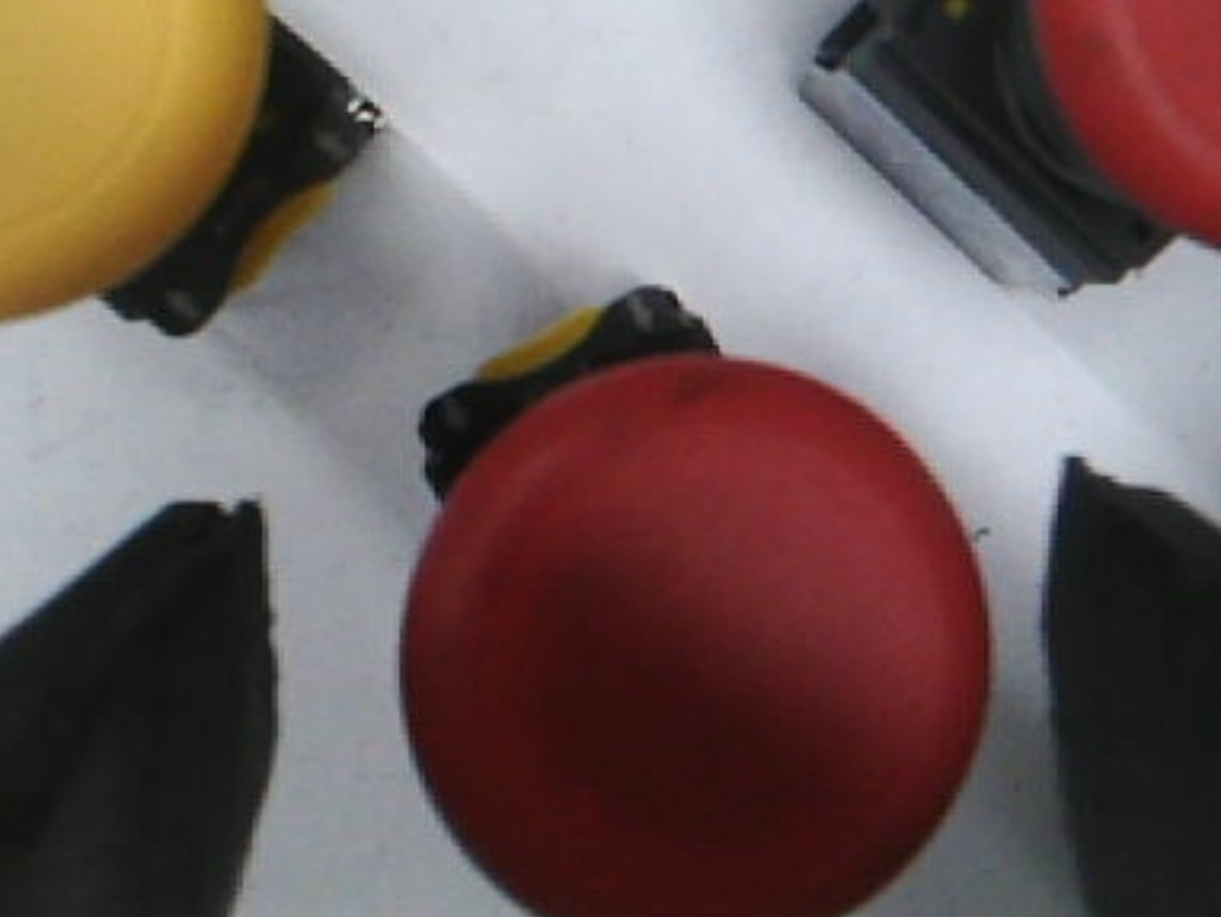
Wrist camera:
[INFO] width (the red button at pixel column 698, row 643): 3.7 centimetres
